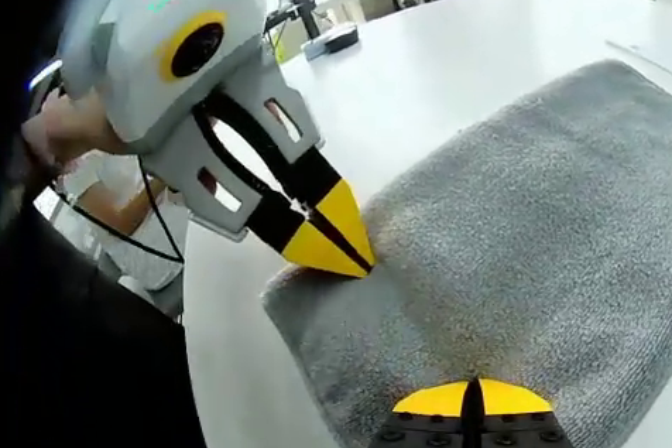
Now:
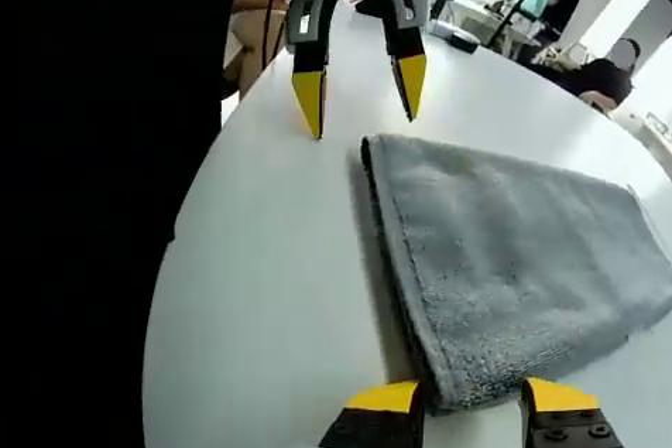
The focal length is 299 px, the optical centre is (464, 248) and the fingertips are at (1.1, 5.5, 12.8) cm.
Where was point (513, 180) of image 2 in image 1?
[431, 207]
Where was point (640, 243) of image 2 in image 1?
[659, 125]
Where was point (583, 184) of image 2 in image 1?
[542, 106]
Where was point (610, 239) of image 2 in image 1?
[614, 156]
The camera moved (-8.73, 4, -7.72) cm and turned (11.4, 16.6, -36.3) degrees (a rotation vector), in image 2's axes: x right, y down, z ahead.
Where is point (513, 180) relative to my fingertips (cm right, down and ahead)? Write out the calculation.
Match in image 1: (431, 207)
Lens distortion: small
Corrected for the turn = (431, 207) rotated by (-11.4, -16.6, 36.3) degrees = (359, 223)
Disparity in x = 359 - 513 = -154 px
Pixels from centre = 359 - 464 = -105 px
Depth = (focal length × move right - pixels from centre × move ahead) / disparity = (299 × (-8.73) - (-105) × (-7.72)) / (-154) = (-2610.27 - 810.6) / (-154) = -3420.87 / (-154) = 22.2 cm
Right of the camera ≈ 3.7 cm
Down from the camera ≈ -5.2 cm
From the fingertips = (right, down, depth) - fingertips = (3.7, -5.2, 22.2) - (1.1, 5.5, 12.8) = (2.6, -10.7, 9.4) cm
Is that point where the fingertips would close? no
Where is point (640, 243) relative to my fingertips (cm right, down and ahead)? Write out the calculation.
Match in image 1: (659, 125)
Lens distortion: too large to triangulate
Depth ≈ 29.5 cm
Right of the camera ≈ 19.7 cm
Down from the camera ≈ -0.5 cm
From the fingertips = (right, down, depth) - fingertips = (19.7, -0.5, 29.5) - (1.1, 5.5, 12.8) = (18.6, -6.0, 16.7) cm
Is that point where the fingertips would close? no
